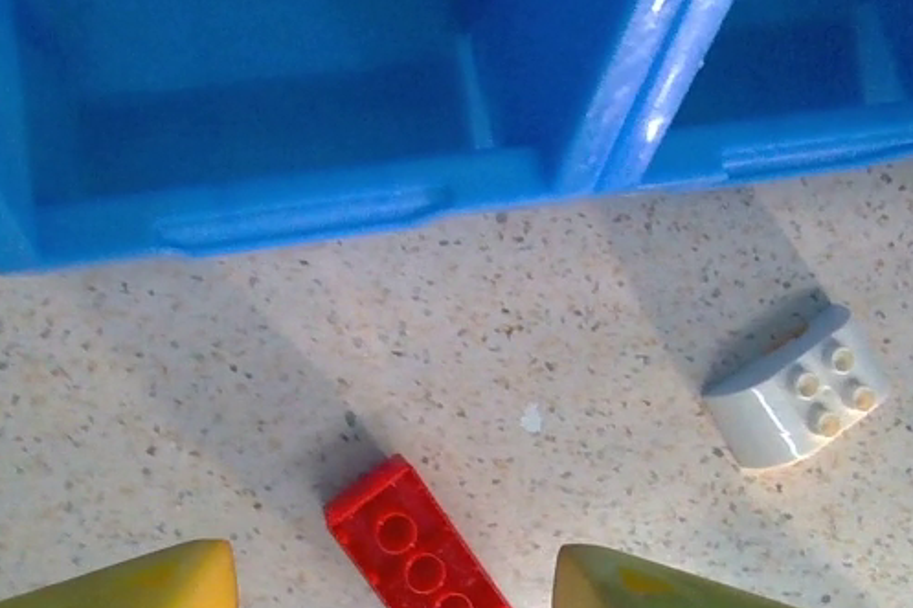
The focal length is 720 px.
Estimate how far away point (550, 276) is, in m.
0.248
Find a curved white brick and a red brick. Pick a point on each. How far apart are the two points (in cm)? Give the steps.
Curved white brick: pixel (794, 394), depth ≈ 24.0 cm
Red brick: pixel (421, 570), depth ≈ 22.1 cm
Offset in the image plane ≈ 13.7 cm
Depth offset = 24.0 − 22.1 = 1.9 cm
Distance = √(offset in the image plane² + depth offset²) = √(13.7² + 1.9²) = 13.8 cm
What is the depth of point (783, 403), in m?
0.242
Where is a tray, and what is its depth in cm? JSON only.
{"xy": [276, 210], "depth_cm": 17.9}
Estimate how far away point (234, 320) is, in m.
0.230
